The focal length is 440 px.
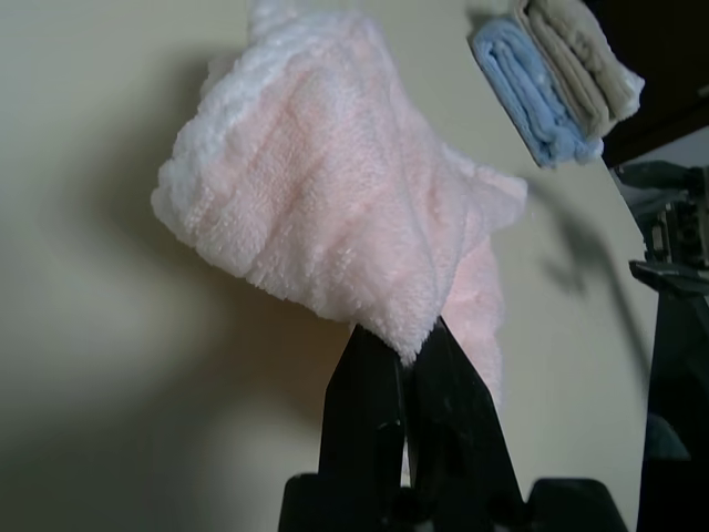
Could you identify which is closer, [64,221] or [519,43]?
[64,221]

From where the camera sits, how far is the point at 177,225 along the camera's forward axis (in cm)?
9.8

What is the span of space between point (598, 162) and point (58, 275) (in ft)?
2.391

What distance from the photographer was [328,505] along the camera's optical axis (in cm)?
6.0

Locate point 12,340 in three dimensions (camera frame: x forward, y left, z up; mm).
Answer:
(100, 80, -16)

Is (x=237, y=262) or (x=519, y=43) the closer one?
(x=237, y=262)

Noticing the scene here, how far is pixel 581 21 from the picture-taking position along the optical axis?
0.402 m

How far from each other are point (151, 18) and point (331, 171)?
0.374ft

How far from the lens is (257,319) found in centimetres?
14.8

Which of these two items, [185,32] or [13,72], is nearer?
[13,72]

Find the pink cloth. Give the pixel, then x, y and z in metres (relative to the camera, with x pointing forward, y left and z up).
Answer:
(320, 200), at (0.102, 0.008, 0.017)

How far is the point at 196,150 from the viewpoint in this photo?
0.097 m

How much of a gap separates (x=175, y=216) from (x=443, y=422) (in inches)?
2.81

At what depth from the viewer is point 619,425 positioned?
35.0 cm

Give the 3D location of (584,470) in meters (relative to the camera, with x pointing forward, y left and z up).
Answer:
(0.281, -0.148, -0.129)

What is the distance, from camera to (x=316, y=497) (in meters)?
0.060

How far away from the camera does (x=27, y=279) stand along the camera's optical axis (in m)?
0.106

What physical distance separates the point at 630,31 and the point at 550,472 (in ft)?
2.901
